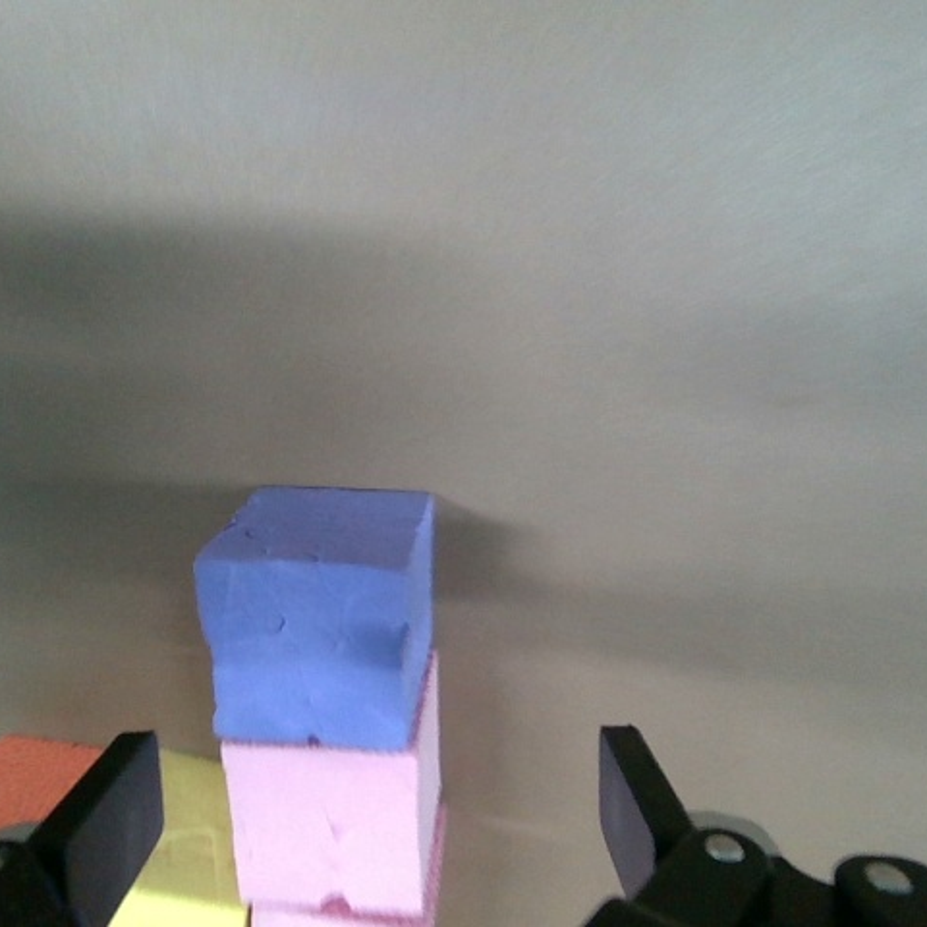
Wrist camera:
[INFO] wrist-cam vertical offset from the gripper's centerline to the pink block at <333, 800>: Down: 0.049 m.
[INFO] in-hand camera vertical offset from the gripper's centerline to the purple block at <321, 609>: Up: 0.016 m.
[INFO] the purple block at <321, 609> distance to camera: 0.205 m.
[INFO] the pink block at <333, 800> sideways distance from gripper: Left: 0.018 m.
[INFO] lateral correction for the purple block at <321, 609>: Left.
[INFO] the pink block at <333, 800> distance to camera: 0.226 m.
